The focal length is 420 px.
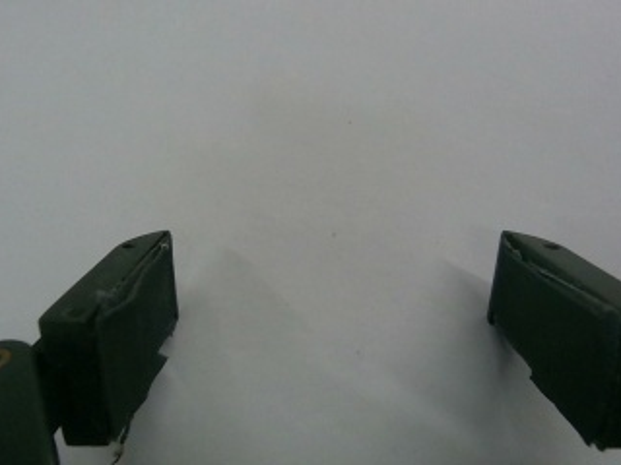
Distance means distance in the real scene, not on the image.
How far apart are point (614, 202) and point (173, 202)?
126 mm

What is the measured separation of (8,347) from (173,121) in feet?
0.298

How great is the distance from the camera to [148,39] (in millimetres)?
154

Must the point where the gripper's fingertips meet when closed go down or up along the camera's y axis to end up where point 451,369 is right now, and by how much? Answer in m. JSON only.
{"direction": "down", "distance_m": 0.026}

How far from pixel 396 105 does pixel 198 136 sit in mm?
65

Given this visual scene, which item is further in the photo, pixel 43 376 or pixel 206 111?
pixel 206 111

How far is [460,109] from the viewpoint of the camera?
0.138 m

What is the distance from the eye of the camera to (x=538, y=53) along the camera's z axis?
0.503 feet

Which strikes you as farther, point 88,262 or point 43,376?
point 88,262

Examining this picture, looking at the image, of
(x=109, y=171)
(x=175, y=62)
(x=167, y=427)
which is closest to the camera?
(x=167, y=427)

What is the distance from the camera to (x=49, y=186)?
4.75 inches

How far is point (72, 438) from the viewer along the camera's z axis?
2.41 inches

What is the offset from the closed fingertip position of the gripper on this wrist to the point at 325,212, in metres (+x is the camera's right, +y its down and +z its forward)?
(-0.001, -0.012, 0.006)

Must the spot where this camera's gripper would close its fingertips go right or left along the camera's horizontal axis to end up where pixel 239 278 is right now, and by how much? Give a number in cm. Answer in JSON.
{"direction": "left", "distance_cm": 2.4}

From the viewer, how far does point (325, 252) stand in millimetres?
112

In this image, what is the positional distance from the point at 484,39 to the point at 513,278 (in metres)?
0.114

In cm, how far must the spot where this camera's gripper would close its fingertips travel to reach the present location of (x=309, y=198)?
1.9

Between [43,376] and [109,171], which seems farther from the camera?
[109,171]

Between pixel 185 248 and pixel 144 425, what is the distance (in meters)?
0.043

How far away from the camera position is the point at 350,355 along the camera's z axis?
100 millimetres

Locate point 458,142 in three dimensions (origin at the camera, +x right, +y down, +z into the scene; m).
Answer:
(0.046, -0.028, 0.132)

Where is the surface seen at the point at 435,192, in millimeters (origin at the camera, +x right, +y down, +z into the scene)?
(36, -11, 123)

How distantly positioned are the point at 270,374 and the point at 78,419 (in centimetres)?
4.5

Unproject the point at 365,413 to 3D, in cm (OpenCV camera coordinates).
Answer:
(1.2, 4.0, 9.4)

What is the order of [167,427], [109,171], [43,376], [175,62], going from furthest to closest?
[175,62] → [109,171] → [167,427] → [43,376]

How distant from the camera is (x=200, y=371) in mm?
97

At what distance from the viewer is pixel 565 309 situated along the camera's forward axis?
0.223ft
